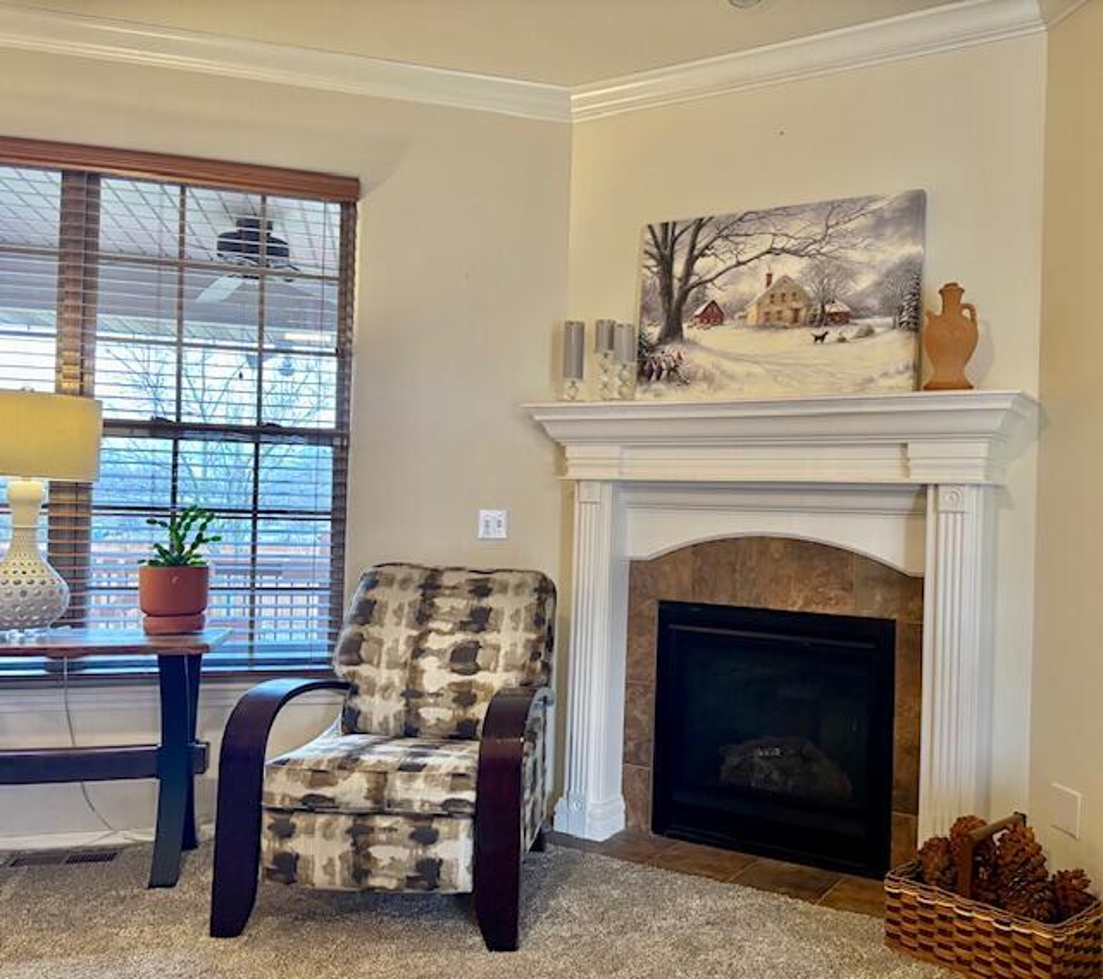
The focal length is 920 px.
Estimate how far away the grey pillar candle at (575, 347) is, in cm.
320.9
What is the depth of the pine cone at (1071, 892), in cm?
223.0
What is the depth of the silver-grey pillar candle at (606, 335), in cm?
317.8
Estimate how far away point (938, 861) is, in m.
2.35
